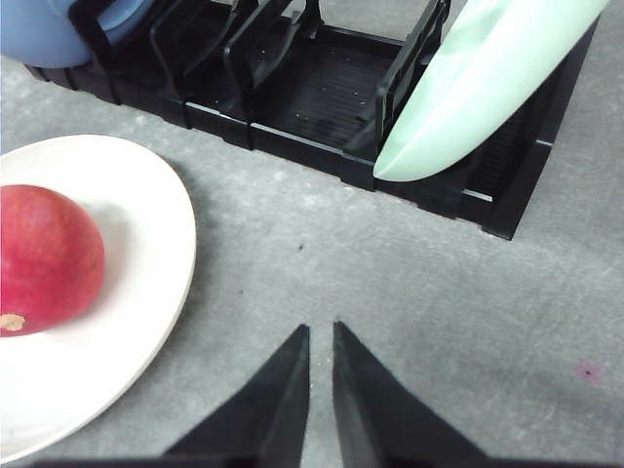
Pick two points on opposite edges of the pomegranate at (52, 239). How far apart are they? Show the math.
True span ≈ 7.2 cm
Edges: (52, 190), (52, 327)
Apparent span = 327 - 190 = 137 px
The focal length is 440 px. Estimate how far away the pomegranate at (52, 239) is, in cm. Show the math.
Depth = focal length × true span / apparent span = 440 × 7.2 / 137 = 23.1 cm
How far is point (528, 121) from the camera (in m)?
0.21
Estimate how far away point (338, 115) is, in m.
0.31
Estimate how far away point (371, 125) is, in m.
0.27
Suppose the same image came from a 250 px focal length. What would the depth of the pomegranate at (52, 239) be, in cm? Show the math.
Depth = focal length × true span / apparent span = 250 × 7.2 / 137 = 13.1 cm
